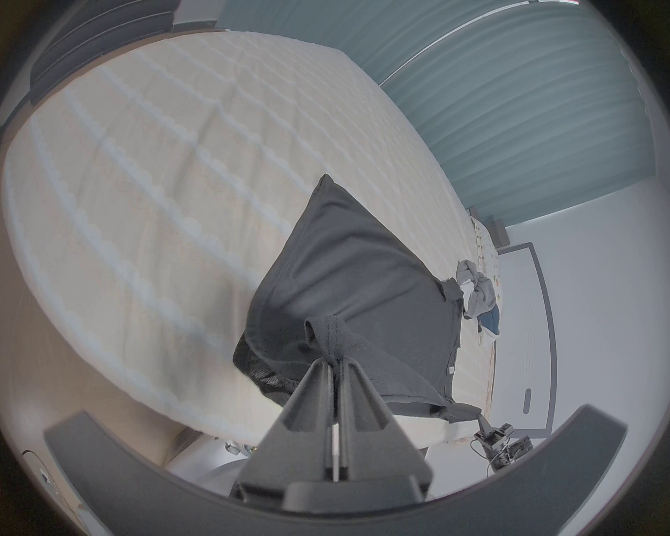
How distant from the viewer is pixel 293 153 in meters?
0.252

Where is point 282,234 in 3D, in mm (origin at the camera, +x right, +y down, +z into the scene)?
(-64, -42, 217)

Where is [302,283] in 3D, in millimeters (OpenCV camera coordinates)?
(-38, 18, 212)

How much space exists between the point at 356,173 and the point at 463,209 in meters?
1.144

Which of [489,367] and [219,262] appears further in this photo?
[489,367]

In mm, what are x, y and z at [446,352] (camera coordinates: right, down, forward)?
(307, 231, 422)

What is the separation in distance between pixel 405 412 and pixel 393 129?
0.882 metres

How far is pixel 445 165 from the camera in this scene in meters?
1.240

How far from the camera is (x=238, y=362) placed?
5.95 inches

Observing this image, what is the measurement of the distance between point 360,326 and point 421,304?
0.194 m

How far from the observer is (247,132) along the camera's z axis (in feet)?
0.682

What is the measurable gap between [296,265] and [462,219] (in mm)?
1130

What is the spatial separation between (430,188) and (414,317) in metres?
0.579

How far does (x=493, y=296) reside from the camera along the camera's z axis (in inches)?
22.92

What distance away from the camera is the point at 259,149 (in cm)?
21.7

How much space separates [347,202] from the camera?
289 mm

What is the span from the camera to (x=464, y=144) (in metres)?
1.040

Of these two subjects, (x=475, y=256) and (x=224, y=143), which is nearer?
(x=224, y=143)

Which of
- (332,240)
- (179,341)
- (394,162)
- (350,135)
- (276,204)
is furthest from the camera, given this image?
(394,162)

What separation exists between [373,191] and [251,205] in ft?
0.867

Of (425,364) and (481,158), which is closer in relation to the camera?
(425,364)

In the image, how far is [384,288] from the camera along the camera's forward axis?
0.293m

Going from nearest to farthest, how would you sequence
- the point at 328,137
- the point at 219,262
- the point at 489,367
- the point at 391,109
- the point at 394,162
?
the point at 219,262 → the point at 328,137 → the point at 394,162 → the point at 391,109 → the point at 489,367
